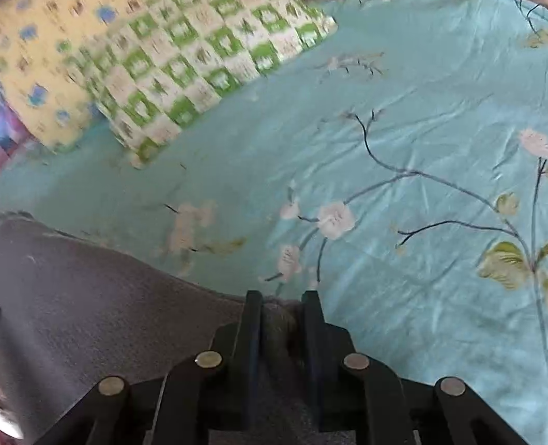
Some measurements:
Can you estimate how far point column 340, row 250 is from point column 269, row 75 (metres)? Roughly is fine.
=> 0.29 m
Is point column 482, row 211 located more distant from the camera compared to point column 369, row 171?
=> no
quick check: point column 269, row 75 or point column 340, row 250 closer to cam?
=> point column 340, row 250
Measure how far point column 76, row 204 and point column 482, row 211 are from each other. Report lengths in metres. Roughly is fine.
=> 0.45 m
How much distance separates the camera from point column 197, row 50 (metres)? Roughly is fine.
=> 0.37 m
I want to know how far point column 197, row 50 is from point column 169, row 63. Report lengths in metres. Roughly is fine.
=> 0.04 m
